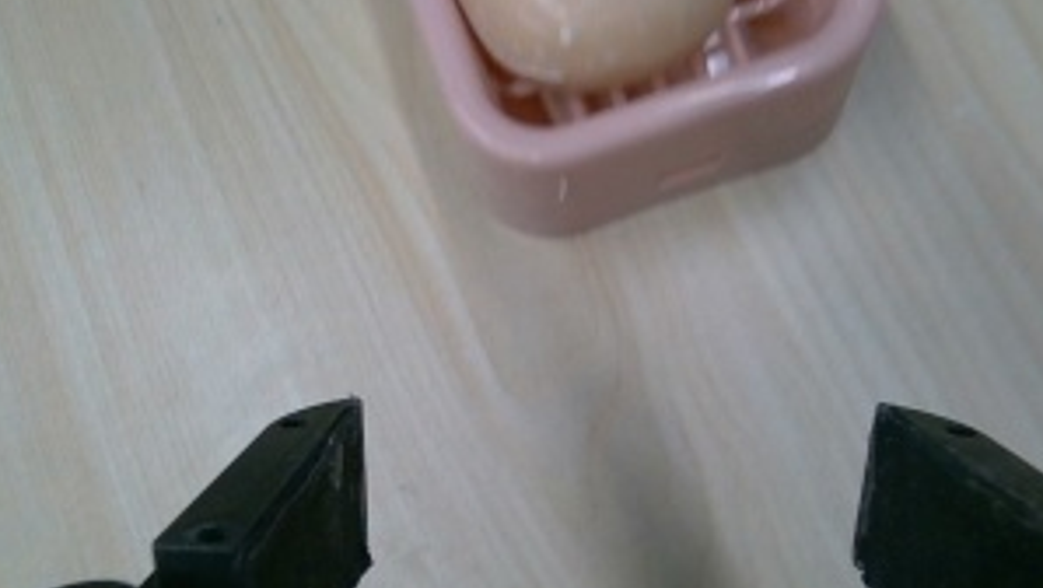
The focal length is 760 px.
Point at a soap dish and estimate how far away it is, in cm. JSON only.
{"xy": [572, 155], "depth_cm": 13.9}
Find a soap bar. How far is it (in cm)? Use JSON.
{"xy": [582, 33], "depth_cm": 13.7}
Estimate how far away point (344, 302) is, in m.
0.173
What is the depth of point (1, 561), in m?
0.172
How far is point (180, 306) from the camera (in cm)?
17.7
